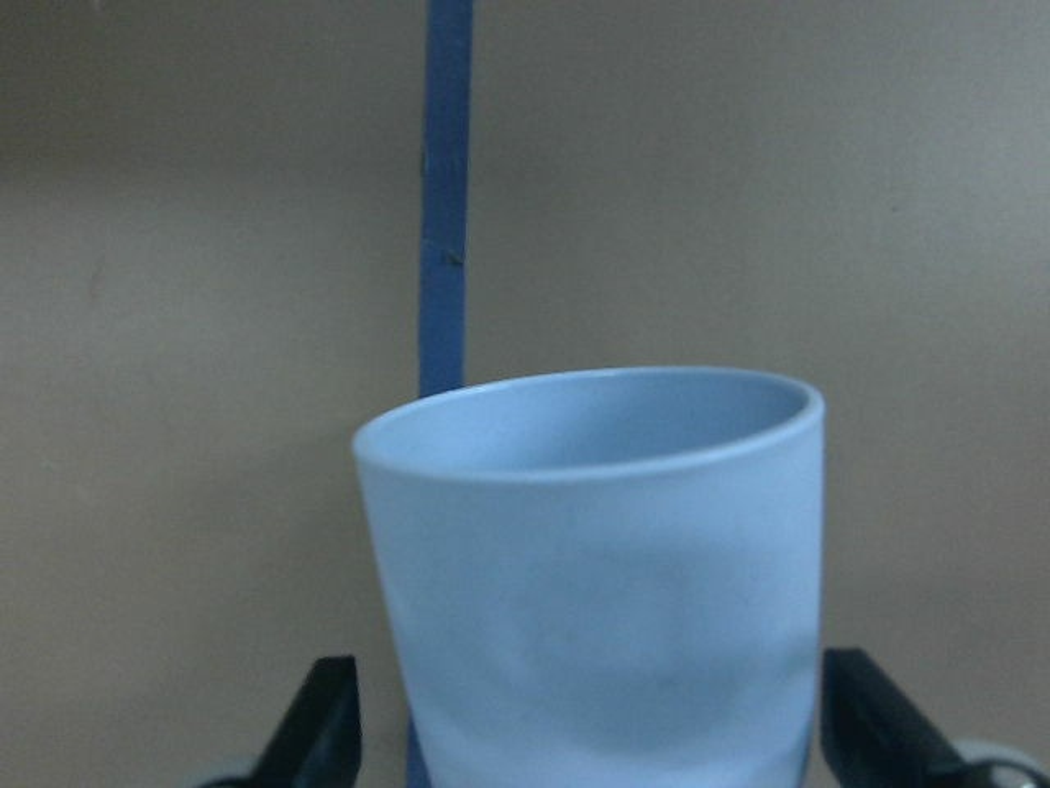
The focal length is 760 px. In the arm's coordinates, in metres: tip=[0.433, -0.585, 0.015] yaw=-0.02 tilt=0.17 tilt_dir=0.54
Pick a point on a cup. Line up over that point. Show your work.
Cup: pixel (596, 537)
Where the gripper would land: (585, 670)
Gap right in the picture ≈ -0.003 m
Gap up in the picture ≈ 0.033 m
Picture right, in the arm's axes = (cos(yaw), sin(yaw)) = (cos(-0.02), sin(-0.02)) = (1.000, -0.020)
Picture up, in the arm's axes = (-sin(yaw), cos(yaw)) = (0.020, 1.000)
Move = gap right · picture right + gap up · picture up = -0.003 · (1.000, -0.020) + 0.033 · (0.020, 1.000) = (-0.002, 0.033) m
Goal = tip + move = (0.433, -0.585) + (-0.002, 0.033) = (0.431, -0.552) m
Length of the move = √((-0.002)² + 0.033²) = 0.033 m
Already lined up (within 0.02 m)? 0.033 ≥ 0.02, so no
